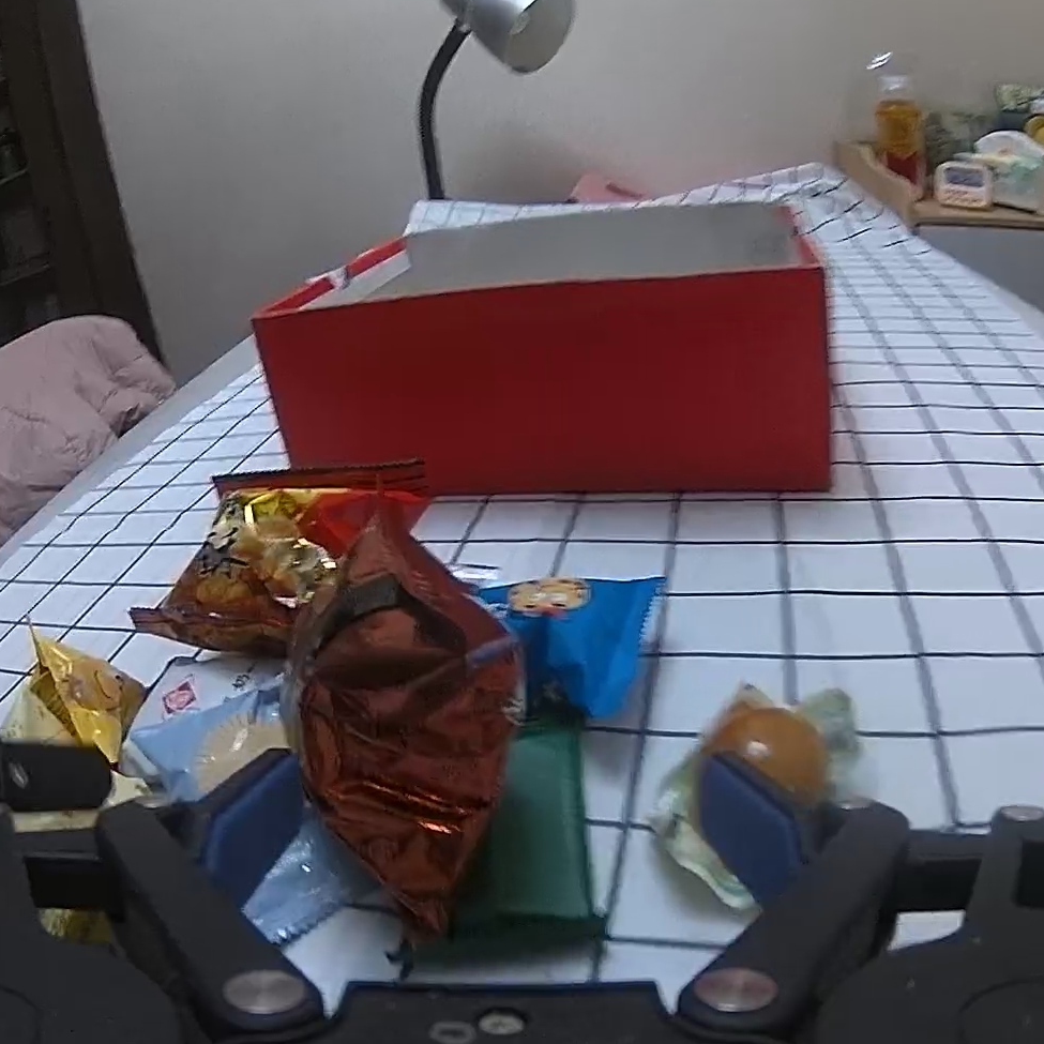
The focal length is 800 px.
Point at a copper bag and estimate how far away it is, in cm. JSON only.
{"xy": [404, 726], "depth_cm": 17.7}
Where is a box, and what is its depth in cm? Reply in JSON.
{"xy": [554, 383], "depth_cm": 35.6}
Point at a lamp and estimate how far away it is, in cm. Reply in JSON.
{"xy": [511, 25], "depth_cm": 82.2}
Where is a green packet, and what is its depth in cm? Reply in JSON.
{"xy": [543, 833], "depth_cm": 20.4}
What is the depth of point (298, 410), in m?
0.401
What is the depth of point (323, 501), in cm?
30.0
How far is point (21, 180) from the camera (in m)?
2.539
